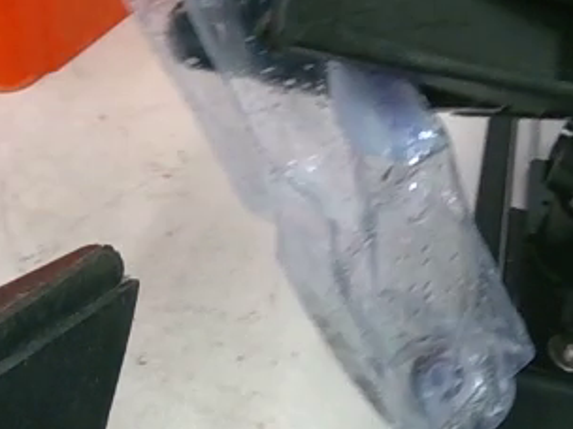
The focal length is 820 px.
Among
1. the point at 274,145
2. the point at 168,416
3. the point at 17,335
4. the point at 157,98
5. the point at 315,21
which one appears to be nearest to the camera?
the point at 17,335

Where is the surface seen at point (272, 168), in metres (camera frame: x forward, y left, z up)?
(0.182, 0.003, 0.010)

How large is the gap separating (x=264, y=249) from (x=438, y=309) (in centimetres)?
35.4

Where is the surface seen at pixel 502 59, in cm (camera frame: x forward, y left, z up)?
(17.7, -4.8, 3.5)

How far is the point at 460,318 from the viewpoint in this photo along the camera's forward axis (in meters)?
0.202

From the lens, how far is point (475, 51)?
0.571 ft

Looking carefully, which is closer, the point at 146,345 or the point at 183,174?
the point at 146,345

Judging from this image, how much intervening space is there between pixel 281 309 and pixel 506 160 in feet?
0.771

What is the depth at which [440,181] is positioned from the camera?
183 mm

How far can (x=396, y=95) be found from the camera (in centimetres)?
17.7

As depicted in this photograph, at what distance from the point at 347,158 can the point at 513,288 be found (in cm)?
39.3

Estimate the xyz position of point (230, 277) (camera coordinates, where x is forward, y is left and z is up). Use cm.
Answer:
(53.0, 3.3, -3.9)

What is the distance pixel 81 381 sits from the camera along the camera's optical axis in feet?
0.433

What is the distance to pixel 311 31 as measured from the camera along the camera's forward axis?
15.7 cm

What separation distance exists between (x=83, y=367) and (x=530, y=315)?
43.6cm

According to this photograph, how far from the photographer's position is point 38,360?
117mm

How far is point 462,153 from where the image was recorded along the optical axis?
2.090ft

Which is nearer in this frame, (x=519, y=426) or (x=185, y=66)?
(x=185, y=66)

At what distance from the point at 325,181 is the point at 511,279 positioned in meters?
0.398

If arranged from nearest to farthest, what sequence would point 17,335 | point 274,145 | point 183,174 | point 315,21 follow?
point 17,335, point 315,21, point 274,145, point 183,174

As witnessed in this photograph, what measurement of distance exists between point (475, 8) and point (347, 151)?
0.042 meters

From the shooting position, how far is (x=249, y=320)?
0.510m

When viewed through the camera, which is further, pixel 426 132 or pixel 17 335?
pixel 426 132
